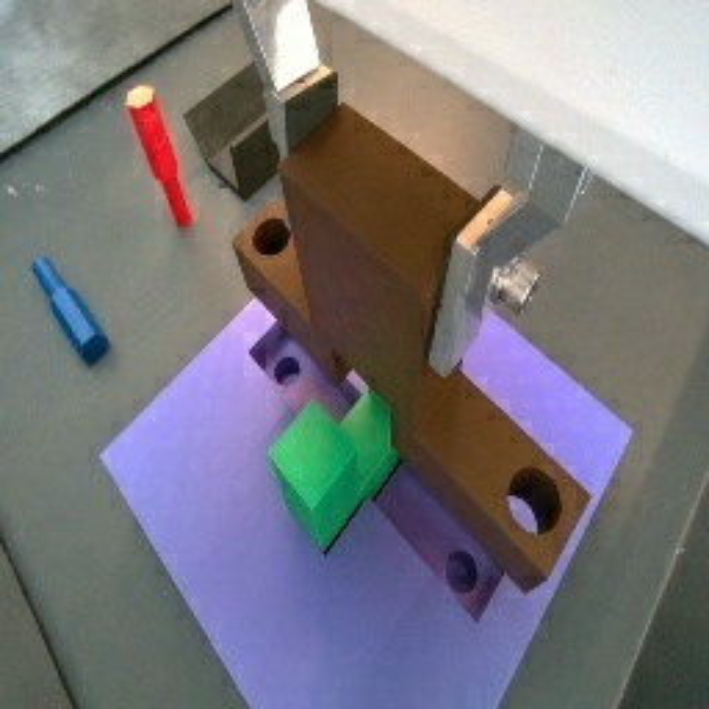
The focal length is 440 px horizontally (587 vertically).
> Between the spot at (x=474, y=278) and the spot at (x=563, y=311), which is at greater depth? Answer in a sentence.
Depth comparison of the spot at (x=474, y=278) and the spot at (x=563, y=311): the farther is the spot at (x=563, y=311).
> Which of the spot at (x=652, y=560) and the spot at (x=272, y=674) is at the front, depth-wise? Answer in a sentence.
The spot at (x=652, y=560) and the spot at (x=272, y=674) differ in depth, and the closer of them is the spot at (x=272, y=674).
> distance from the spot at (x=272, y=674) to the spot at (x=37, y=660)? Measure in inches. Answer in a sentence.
The direct distance between the spot at (x=272, y=674) and the spot at (x=37, y=660) works out to 6.0 inches.
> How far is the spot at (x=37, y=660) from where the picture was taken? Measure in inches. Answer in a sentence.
Measured from the camera, the spot at (x=37, y=660) is 10.0 inches away.
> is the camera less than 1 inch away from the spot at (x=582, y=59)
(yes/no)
No.
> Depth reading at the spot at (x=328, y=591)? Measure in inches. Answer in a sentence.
The distance between the camera and the spot at (x=328, y=591) comes out to 8.9 inches.
